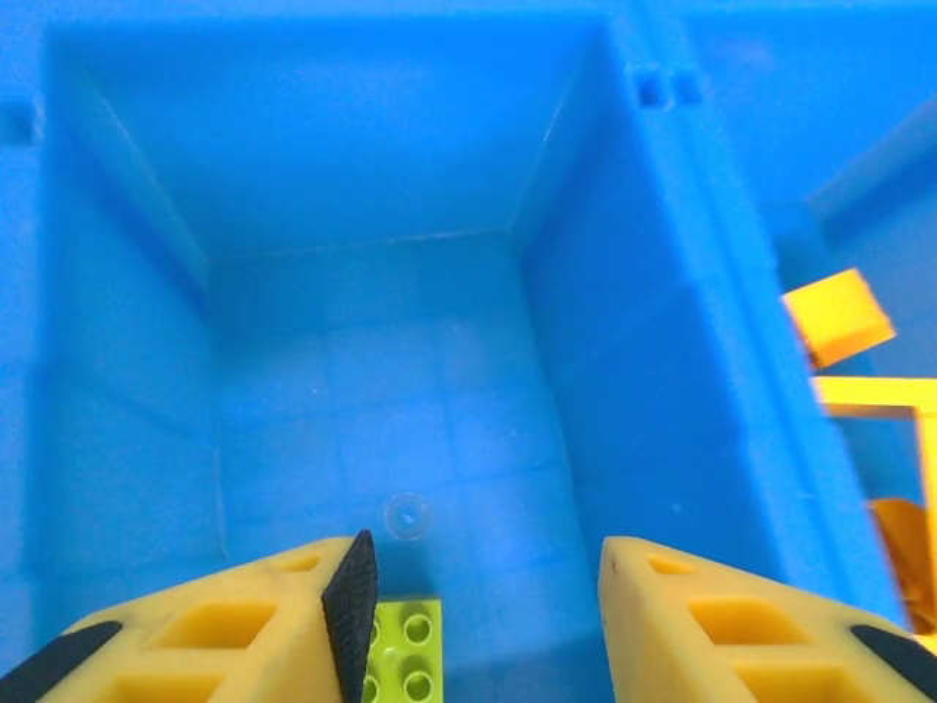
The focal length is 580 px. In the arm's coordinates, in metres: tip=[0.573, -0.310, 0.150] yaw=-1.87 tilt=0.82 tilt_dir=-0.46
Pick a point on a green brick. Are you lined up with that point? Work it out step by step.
Green brick: pixel (403, 659)
Where the gripper would land if lowered vertically: (428, 569)
Error right in the picture ≈ -0.009 m
Error up in the picture ≈ -0.026 m
Picture right, in the arm's axes = (cos(yaw), sin(yaw)) = (cos(-1.87), sin(-1.87)) = (-0.295, -0.956)
Picture up, in the arm's axes = (-sin(yaw), cos(yaw)) = (0.956, -0.295)
Move = error right × picture right + error up × picture up = -0.009 × (-0.295, -0.956) + (-0.026) × (0.956, -0.295) = (-0.022, 0.016) m
Target = tip + move = (0.573, -0.310) + (-0.022, 0.016) = (0.551, -0.294) m
Length of the move = √((-0.022)² + 0.016²) = 0.027 m
Lined up (within 0.02 m)? 0.027 ≥ 0.02, so no
